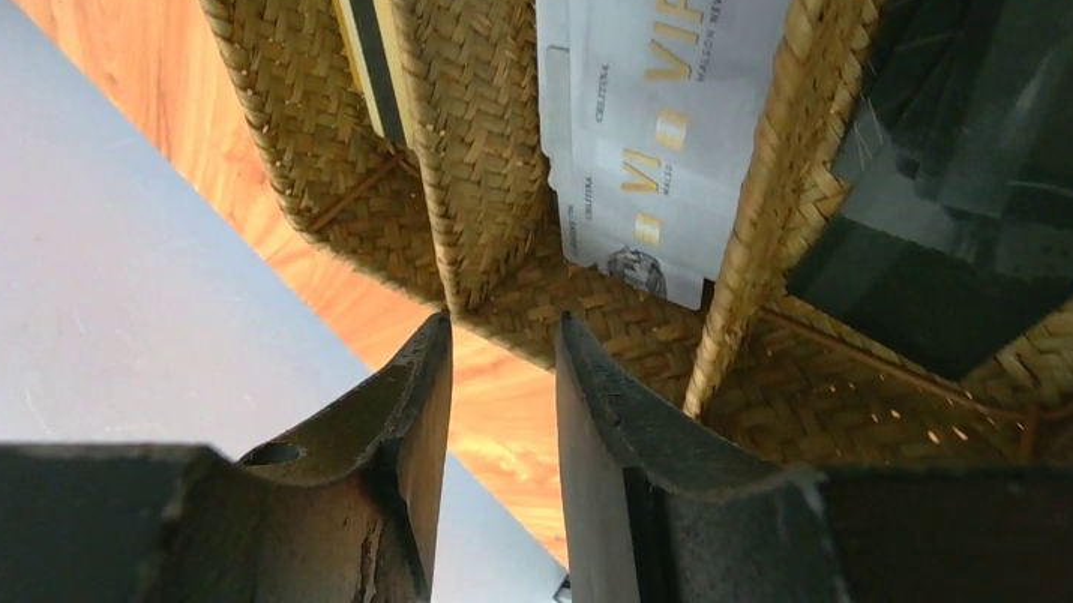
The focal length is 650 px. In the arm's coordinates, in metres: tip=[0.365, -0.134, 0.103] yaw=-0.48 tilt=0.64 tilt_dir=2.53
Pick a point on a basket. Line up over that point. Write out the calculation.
Basket: pixel (435, 212)
Going straight down, the gripper lands at: (651, 169)
Offset right in the picture ≈ -0.043 m
Offset up in the picture ≈ -0.007 m
Picture right, in the arm's axes = (cos(yaw), sin(yaw)) = (cos(-0.48), sin(-0.48)) = (0.887, -0.462)
Picture up, in the arm's axes = (-sin(yaw), cos(yaw)) = (0.462, 0.887)
Move = offset right × picture right + offset up × picture up = -0.043 × (0.887, -0.462) + (-0.007) × (0.462, 0.887) = (-0.041, 0.014) m
Target = tip + move = (0.365, -0.134) + (-0.041, 0.014) = (0.324, -0.120) m
Length of the move = √((-0.041)² + 0.014²) = 0.043 m
Already lined up (within 0.02 m)? 0.043 ≥ 0.02, so no
